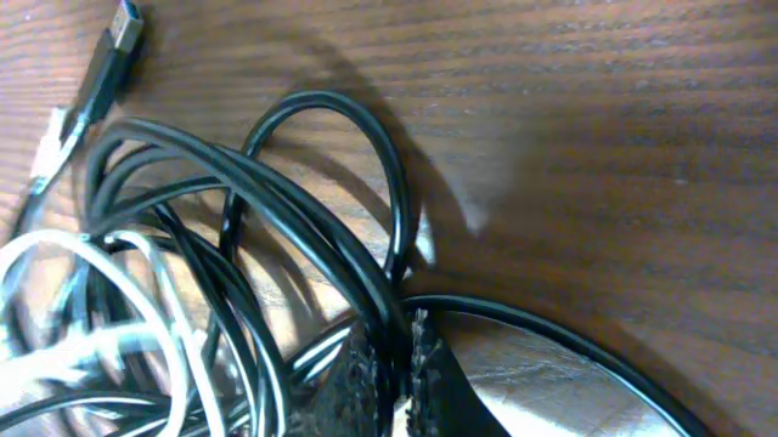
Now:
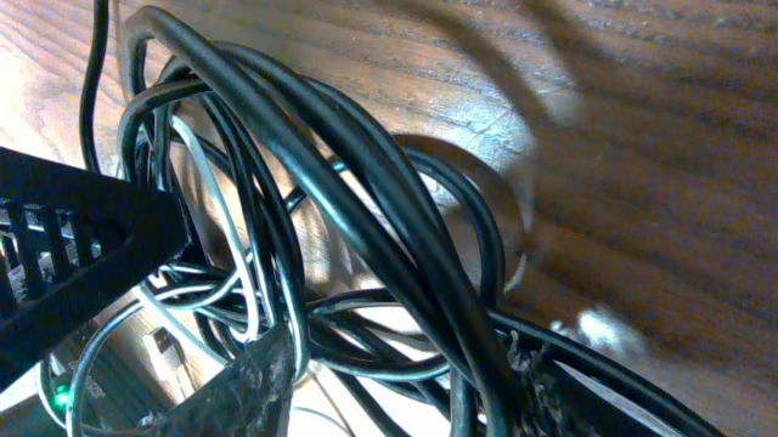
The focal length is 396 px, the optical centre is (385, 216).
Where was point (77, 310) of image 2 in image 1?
moved
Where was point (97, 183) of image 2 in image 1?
moved
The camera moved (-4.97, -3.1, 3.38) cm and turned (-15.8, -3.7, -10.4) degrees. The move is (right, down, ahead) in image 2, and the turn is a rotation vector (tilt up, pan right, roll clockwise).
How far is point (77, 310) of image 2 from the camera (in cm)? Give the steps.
In image 1: it moved, so can't triangulate
Depth ≈ 8.2 cm
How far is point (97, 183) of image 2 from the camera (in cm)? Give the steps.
In image 1: it moved, so can't triangulate
Depth ≈ 8.9 cm
